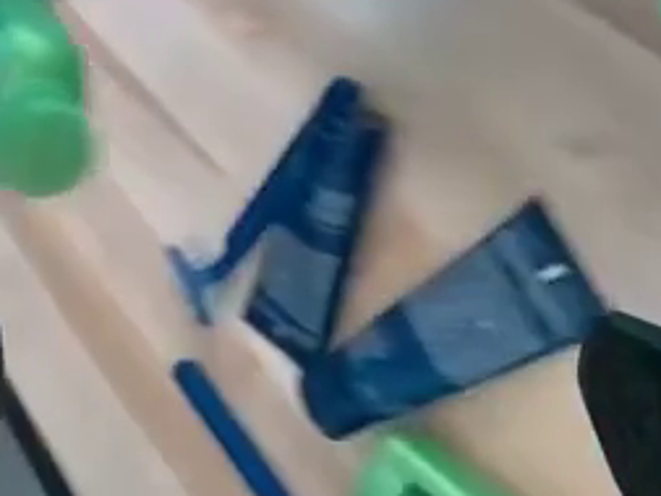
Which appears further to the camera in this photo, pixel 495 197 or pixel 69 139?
pixel 495 197

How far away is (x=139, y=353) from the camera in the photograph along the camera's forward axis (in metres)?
0.393

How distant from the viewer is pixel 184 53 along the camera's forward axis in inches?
14.68

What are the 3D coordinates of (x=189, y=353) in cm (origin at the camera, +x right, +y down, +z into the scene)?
(-6.3, 4.7, 37.3)

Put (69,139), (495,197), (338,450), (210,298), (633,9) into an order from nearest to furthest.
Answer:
1. (69,139)
2. (633,9)
3. (495,197)
4. (338,450)
5. (210,298)

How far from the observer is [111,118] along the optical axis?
403 mm

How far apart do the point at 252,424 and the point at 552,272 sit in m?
0.144

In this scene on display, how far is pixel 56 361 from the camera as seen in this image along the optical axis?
431mm

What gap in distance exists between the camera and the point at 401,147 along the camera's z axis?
30.8cm

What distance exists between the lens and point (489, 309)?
0.275m

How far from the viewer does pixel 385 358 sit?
0.287 metres

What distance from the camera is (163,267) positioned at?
0.383 m

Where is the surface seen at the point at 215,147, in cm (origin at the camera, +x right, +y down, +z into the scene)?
(-5.0, -4.3, 36.3)

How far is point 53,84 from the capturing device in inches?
6.78

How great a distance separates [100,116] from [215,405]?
0.154 metres

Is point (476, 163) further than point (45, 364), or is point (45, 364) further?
point (45, 364)

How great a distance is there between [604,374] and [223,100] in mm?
275

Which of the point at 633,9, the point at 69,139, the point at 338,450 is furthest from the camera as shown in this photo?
the point at 338,450

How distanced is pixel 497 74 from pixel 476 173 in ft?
0.109

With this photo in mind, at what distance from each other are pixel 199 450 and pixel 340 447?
0.076 metres

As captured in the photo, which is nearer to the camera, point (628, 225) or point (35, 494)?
point (628, 225)

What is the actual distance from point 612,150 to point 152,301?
0.697 feet

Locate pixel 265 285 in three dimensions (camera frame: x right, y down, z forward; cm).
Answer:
(-2.7, 1.5, 33.6)
